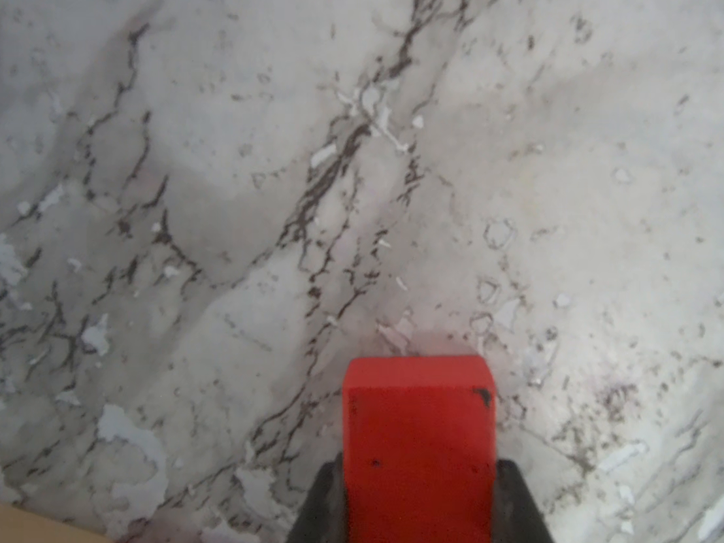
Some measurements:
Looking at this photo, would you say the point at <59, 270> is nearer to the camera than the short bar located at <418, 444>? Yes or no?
no

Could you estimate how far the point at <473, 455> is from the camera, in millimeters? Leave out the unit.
82

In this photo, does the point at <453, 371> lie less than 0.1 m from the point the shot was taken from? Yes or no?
yes

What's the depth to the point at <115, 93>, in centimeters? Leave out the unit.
9.7

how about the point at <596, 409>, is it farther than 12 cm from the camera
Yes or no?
no

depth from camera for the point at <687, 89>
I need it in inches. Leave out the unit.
3.2

